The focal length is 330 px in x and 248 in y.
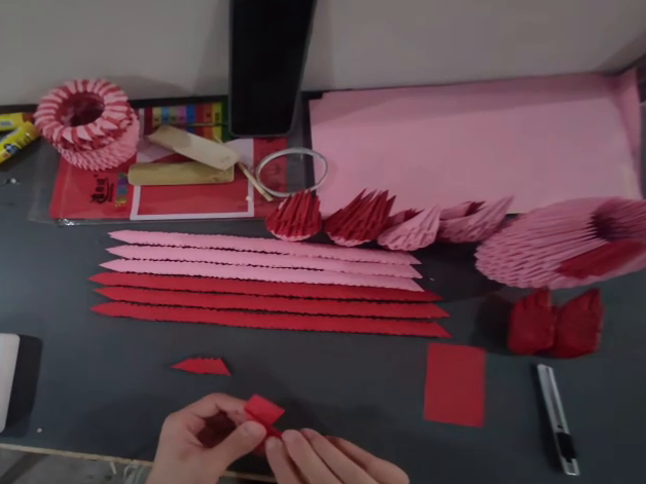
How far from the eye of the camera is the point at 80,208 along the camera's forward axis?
360 millimetres

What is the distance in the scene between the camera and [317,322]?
0.363 metres

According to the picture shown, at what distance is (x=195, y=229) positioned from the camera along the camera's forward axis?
382 mm

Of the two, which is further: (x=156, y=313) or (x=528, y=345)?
(x=528, y=345)

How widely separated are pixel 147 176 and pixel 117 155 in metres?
0.048

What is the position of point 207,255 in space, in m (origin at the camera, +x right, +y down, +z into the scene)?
(-0.128, 0.015, 0.369)

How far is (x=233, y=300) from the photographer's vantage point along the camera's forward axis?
35.2cm

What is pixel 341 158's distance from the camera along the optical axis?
17.99 inches

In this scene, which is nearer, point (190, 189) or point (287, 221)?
point (287, 221)

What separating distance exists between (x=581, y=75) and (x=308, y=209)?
1.341 ft

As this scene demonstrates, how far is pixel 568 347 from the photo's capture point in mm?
394

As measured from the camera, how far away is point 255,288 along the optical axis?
36.3 cm

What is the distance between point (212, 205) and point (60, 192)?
206mm

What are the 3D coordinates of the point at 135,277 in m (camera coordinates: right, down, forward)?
(-0.210, 0.047, 0.336)

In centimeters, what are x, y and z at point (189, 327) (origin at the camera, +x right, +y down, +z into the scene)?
(-13.9, 12.2, 32.8)

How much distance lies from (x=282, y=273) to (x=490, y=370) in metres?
0.244

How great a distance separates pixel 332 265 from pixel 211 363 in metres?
0.199

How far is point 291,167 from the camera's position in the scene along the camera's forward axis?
451 mm

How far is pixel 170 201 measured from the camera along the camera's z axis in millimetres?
393

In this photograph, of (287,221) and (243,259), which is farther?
(243,259)

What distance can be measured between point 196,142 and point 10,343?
397 millimetres
